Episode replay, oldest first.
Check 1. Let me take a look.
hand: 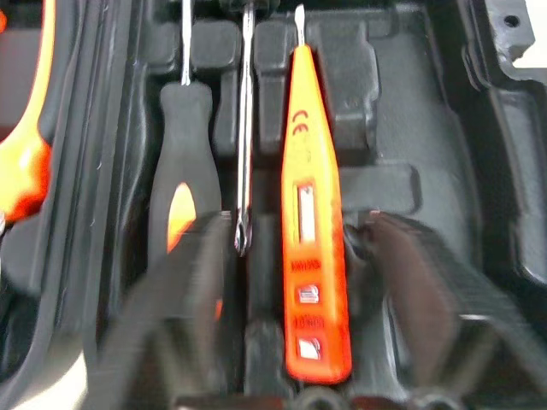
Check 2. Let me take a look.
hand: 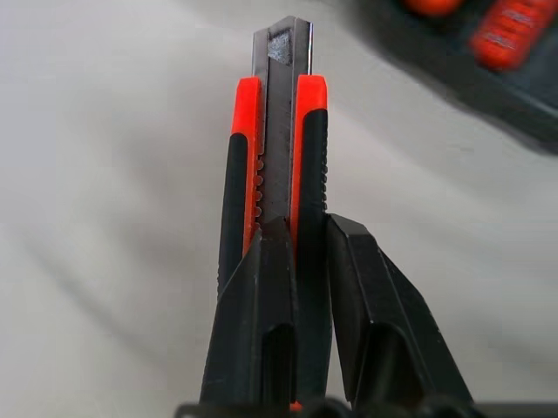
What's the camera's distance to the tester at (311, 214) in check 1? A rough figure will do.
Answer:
100 millimetres
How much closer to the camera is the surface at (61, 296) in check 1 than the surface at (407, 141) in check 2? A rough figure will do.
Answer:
58 millimetres
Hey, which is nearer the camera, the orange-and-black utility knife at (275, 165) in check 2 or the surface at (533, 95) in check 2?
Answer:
The orange-and-black utility knife at (275, 165) in check 2
